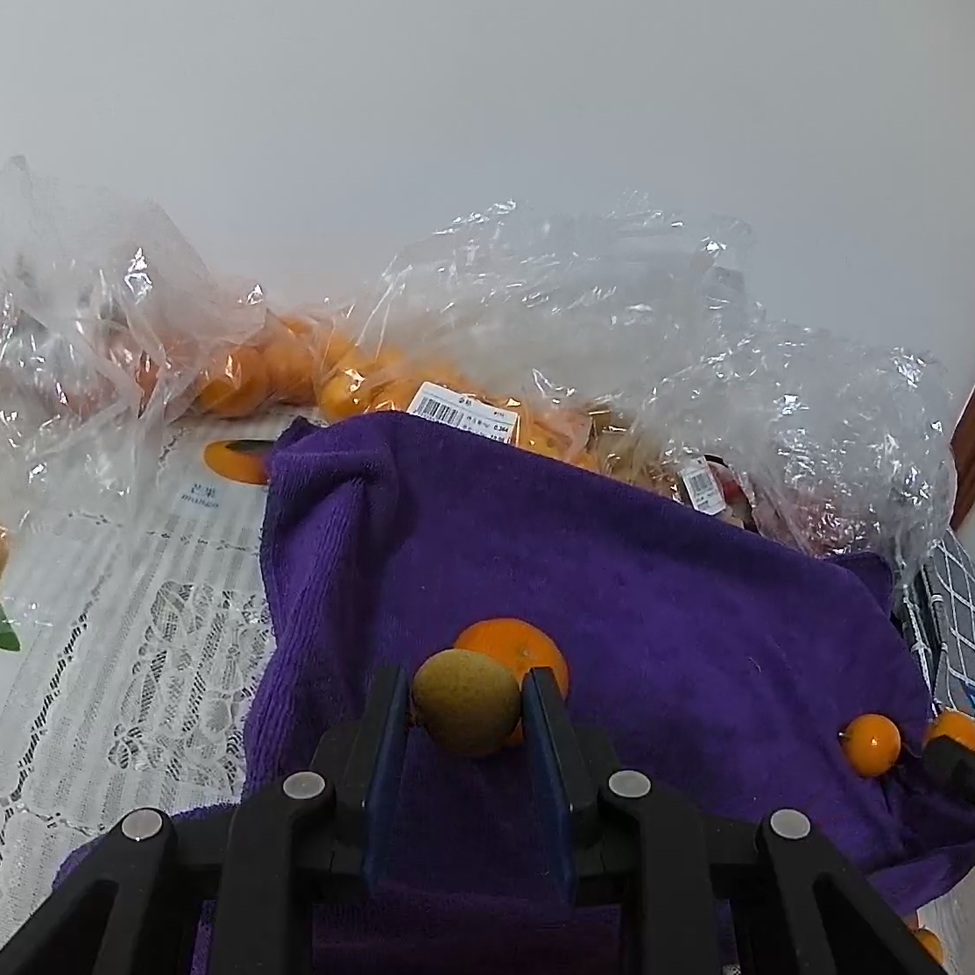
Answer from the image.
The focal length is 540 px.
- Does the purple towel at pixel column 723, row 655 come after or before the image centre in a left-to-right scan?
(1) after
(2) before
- 1
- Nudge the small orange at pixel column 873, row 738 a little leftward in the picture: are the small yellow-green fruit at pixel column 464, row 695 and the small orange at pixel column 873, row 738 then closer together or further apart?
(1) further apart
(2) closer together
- 2
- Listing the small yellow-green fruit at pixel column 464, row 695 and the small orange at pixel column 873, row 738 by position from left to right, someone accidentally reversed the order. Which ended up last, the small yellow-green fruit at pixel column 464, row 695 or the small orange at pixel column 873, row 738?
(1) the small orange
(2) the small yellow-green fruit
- 2
